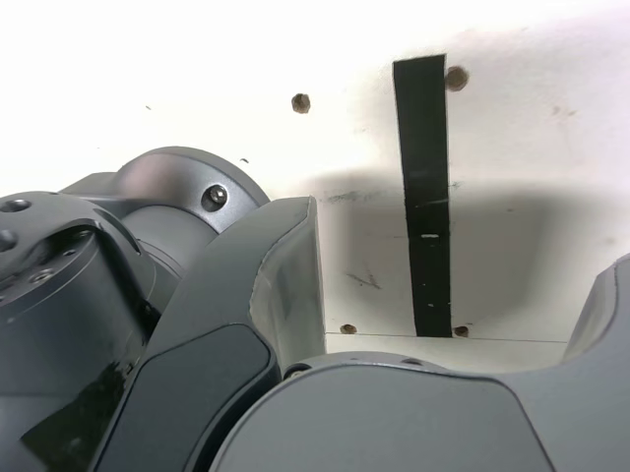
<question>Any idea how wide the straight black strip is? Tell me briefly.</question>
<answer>1.9 centimeters</answer>
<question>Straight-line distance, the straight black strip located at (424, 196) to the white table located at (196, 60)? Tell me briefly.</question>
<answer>~12.0 centimeters</answer>
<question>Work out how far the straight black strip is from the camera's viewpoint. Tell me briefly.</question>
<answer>Roughly 17.8 centimeters from the viewpoint.</answer>
